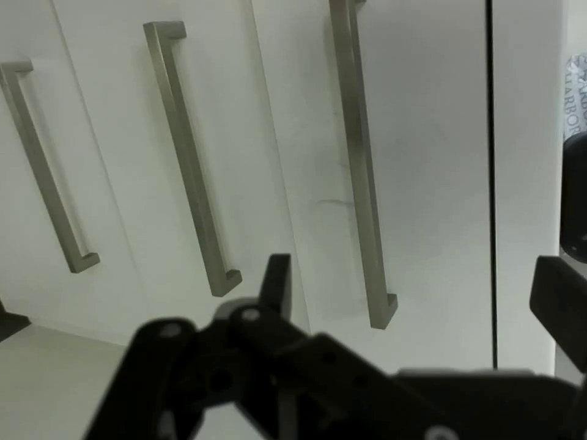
how far away is the spot at x=369, y=21 from the camera in this shot
A rough figure will do.
Answer: Around 290 mm.
Where along the depth axis is the slim silver bar handle at x=363, y=165, counting from the camera? A rough figure will do.
Answer: Around 298 mm.
What is the distance between the camera and the spot at x=165, y=304? A rough figure will do.
Answer: Around 548 mm.
